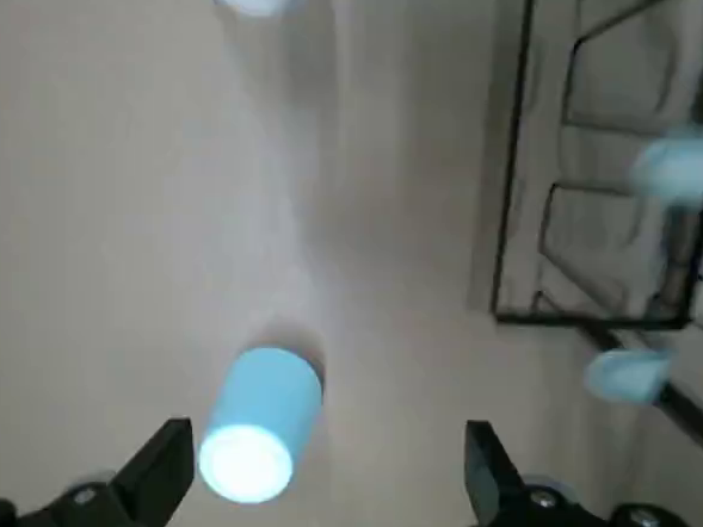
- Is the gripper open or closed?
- The gripper is open, with its two jaws spread apart.
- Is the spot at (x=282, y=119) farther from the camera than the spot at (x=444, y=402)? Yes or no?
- no
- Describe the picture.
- Two black gripper jaws are spread apart above a pale surface with a light blue cylindrical object between them, and a black wire rack with more light blue objects is at the right.
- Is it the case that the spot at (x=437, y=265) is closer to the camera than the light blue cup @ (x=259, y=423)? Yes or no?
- no
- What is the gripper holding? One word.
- Nothing
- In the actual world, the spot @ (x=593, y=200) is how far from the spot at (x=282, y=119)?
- about 8.2 inches
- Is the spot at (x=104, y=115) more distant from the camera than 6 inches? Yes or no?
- yes
